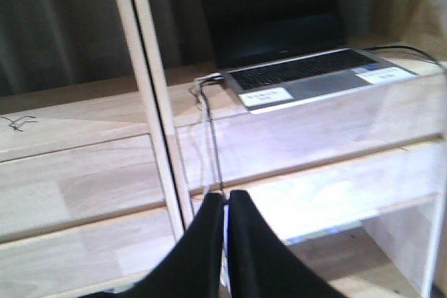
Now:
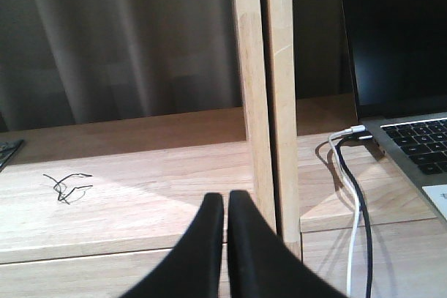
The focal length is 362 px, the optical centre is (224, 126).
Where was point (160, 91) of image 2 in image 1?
[82, 67]
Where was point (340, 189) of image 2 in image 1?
[198, 104]
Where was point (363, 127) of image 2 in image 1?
[218, 74]
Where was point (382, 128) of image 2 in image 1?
[228, 73]
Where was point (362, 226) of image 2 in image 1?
[208, 119]
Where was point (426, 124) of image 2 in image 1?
[254, 69]
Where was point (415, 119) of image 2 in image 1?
[249, 67]
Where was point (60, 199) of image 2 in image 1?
[15, 130]
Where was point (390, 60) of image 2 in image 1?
[233, 31]
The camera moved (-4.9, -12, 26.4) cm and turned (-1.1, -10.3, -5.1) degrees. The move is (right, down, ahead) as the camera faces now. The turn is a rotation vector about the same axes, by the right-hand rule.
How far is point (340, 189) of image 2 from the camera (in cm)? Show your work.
Match in image 1: (198, 104)
Lens distortion: small
With the camera's turn undone = (198, 104) rotated by (1.1, 10.3, 5.1) degrees = (266, 98)
Parallax in y = 98 - 189 = -91 px
Pixels from centre = 98 - 126 = -28 px
Depth = (focal length * move down - pixels from centre * move ahead) / parallax = (362 * (-12) - (-28) * 26.4) / (-91) = (-4344 - (-739.2)) / (-91) = -3604.8 / (-91) = 39.6 cm
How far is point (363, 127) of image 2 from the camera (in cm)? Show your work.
Match in image 1: (218, 74)
Lens distortion: small
With the camera's turn undone = (218, 74) rotated by (1.1, 10.3, 5.1) degrees = (289, 69)
Parallax in x = 289 - 363 = -74 px
Pixels from centre = 289 - 224 = 65 px
Depth = (focal length * move right - pixels from centre * move ahead) / parallax = (362 * (-4.9) - 65 * 26.4) / (-74) = (-1773.8 - 1716) / (-74) = -3489.8 / (-74) = 47.2 cm
